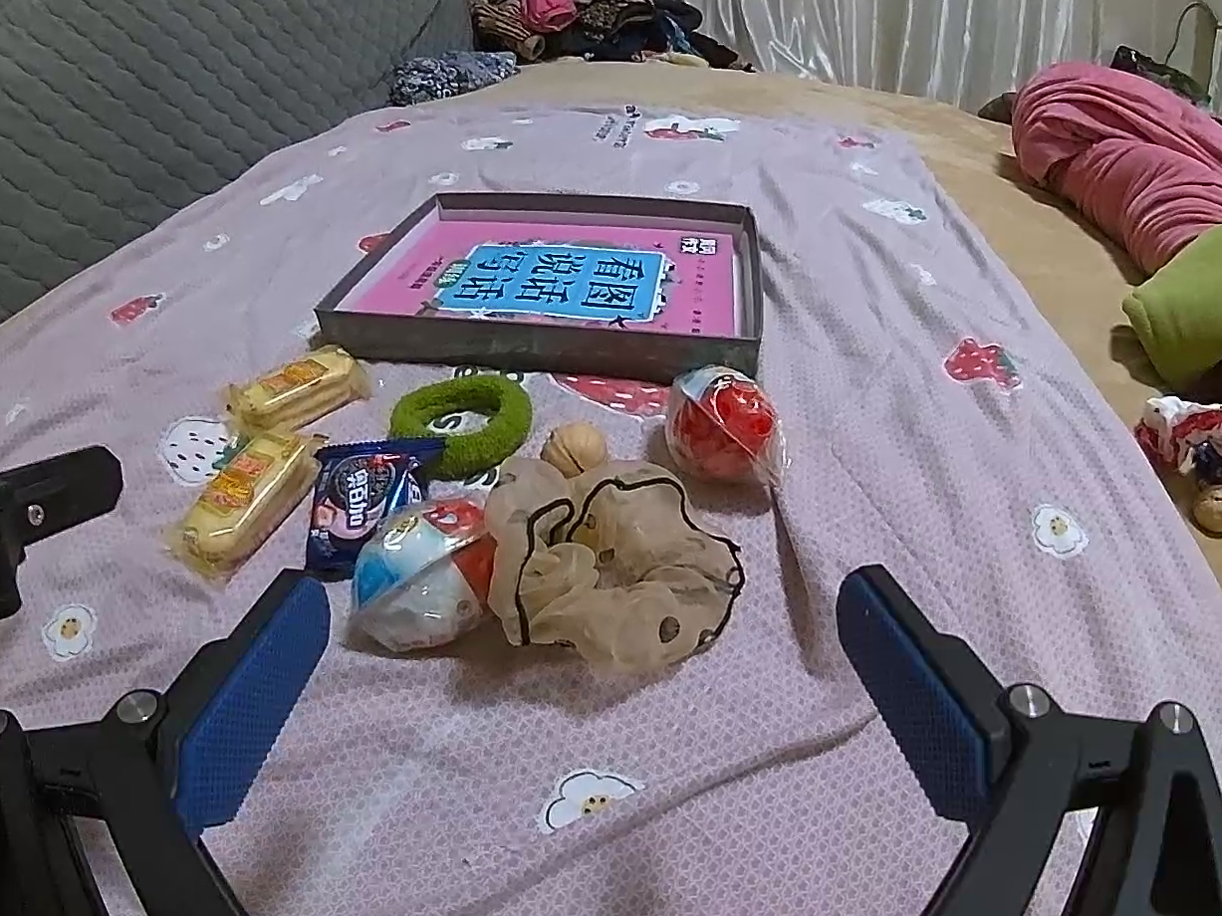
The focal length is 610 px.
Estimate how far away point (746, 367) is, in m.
0.36
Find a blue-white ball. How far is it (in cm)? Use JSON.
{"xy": [422, 576], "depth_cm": 19.4}
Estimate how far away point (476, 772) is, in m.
0.17
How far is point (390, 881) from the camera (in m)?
0.14
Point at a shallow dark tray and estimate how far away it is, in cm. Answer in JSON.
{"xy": [533, 352], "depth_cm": 38.1}
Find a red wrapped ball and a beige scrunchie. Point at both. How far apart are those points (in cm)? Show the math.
Red wrapped ball: at (721, 431), depth: about 25.9 cm
Beige scrunchie: at (621, 566), depth: about 21.9 cm
Gap across the image: about 6.5 cm
Depth gap = 25.9 - 21.9 = 4.0 cm
Straight-line distance = sqrt(gap across the image^2 + depth gap^2) = sqrt(6.5^2 + 4.0^2) = 7.6 cm
